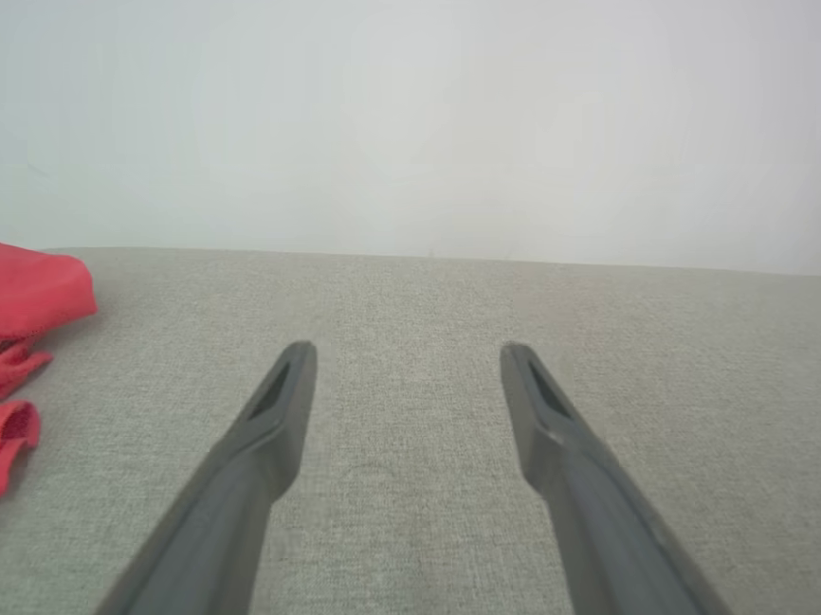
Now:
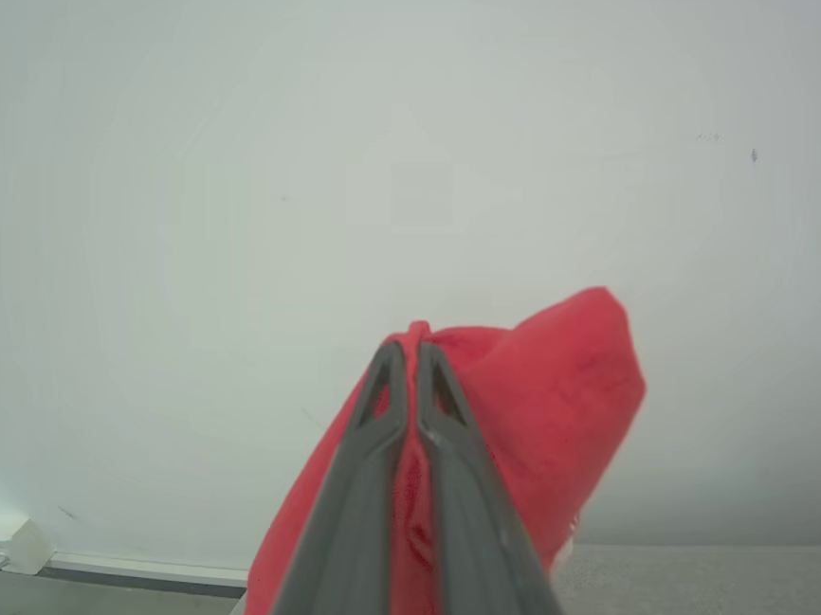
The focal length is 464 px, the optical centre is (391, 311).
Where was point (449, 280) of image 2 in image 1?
[173, 11]
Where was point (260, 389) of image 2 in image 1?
[0, 123]
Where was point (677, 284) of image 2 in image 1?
[351, 33]
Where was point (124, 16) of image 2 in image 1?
out of view
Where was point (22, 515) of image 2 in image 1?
out of view
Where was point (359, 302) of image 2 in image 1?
[93, 28]
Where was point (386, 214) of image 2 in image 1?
out of view
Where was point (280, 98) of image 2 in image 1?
out of view
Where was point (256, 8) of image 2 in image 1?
out of view
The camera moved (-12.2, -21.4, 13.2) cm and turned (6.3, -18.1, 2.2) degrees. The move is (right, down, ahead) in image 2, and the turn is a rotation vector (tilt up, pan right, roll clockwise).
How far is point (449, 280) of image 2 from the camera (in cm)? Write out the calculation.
Same point in image 1: (173, 11)
Lens distortion: too large to triangulate
Depth by eye ≈ 39.3 cm
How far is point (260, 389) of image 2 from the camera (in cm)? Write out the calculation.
Same point in image 1: (0, 123)
Lens distortion: too large to triangulate
Depth by eye ≈ 48.3 cm
